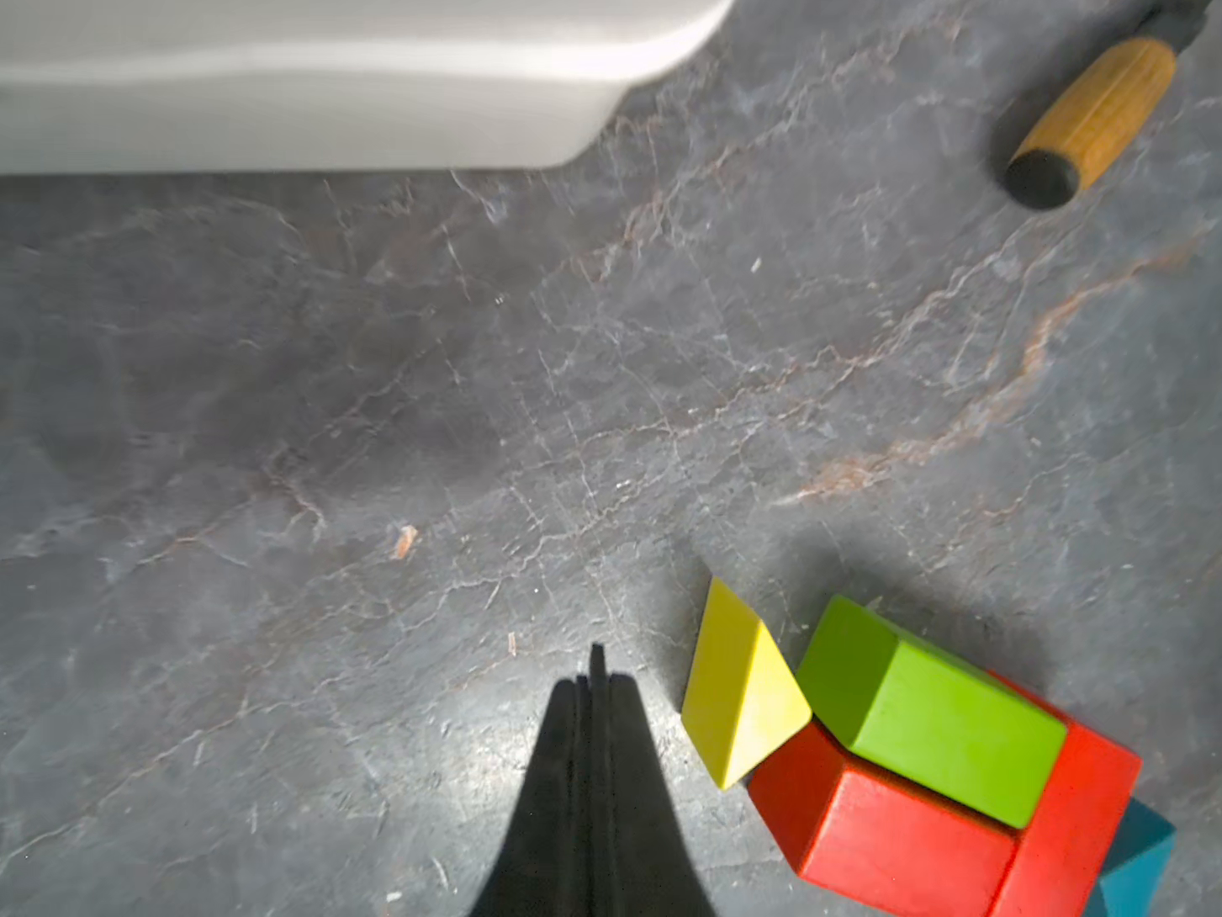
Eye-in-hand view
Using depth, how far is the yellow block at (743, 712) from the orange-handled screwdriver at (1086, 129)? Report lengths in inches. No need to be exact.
7 inches
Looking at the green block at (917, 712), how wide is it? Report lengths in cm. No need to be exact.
3 centimeters
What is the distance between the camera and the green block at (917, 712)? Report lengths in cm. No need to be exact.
15 centimeters
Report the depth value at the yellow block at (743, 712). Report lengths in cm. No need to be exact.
14 centimeters
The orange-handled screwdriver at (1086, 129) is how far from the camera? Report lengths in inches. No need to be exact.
6 inches
